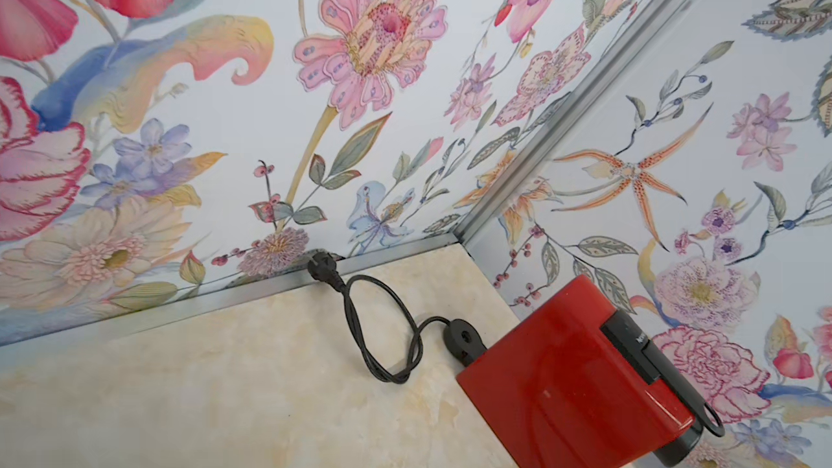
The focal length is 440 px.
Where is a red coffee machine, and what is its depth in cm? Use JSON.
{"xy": [580, 395], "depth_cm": 49.5}
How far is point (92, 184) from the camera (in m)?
0.29
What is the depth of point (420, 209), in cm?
68.5
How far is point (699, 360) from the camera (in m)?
0.68
